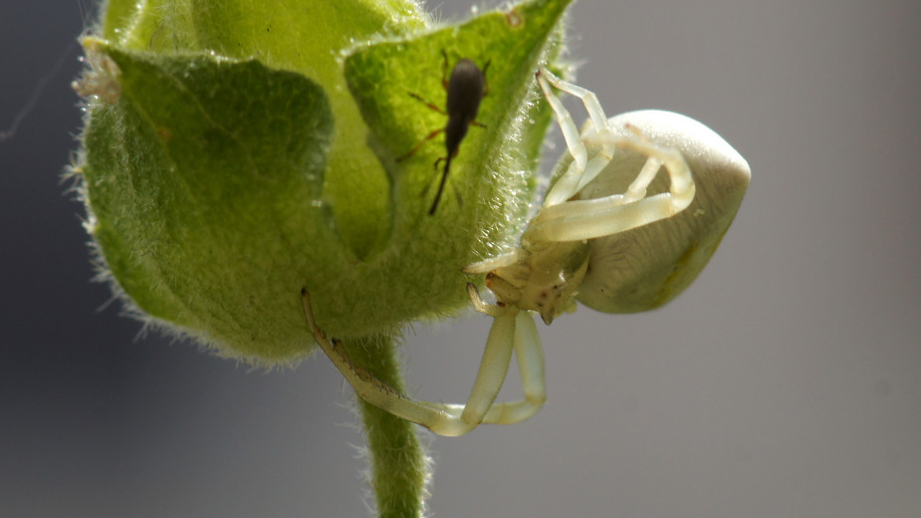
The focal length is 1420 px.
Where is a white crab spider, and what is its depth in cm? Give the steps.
Pixel: (584, 249)
Edges: (399, 414), (712, 130)
Size in the image = √((712 − 399)² + (414 − 130)²) = 423 px
True size ≈ 1.4 cm
Distance = focal length × true size / size in the image = 1420 × 1.4 / 423 = 4.7 cm
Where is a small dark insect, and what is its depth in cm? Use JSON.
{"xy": [455, 114], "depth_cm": 3.9}
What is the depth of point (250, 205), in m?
0.041
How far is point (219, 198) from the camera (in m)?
0.041
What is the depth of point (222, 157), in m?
0.040
